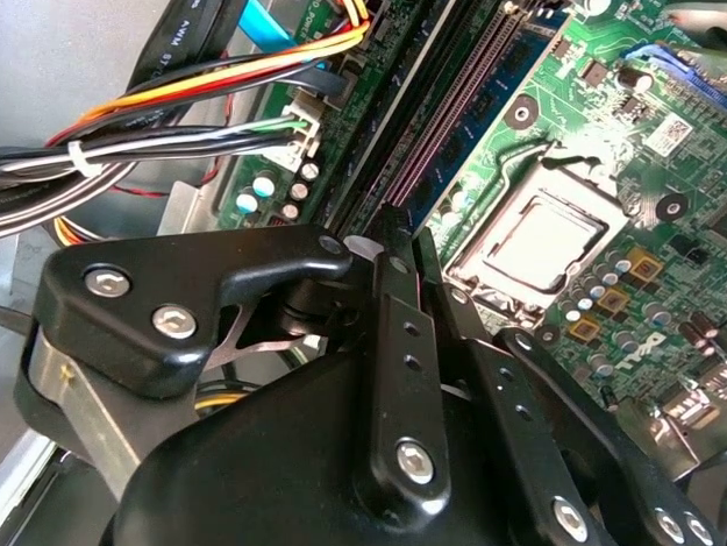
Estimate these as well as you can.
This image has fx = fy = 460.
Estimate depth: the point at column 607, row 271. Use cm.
19 cm

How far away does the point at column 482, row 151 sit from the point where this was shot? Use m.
0.17 m

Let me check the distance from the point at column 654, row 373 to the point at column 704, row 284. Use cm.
5 cm

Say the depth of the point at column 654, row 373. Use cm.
23 cm

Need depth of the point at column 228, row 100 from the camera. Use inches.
6 in

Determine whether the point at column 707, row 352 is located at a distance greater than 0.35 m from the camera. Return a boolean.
False

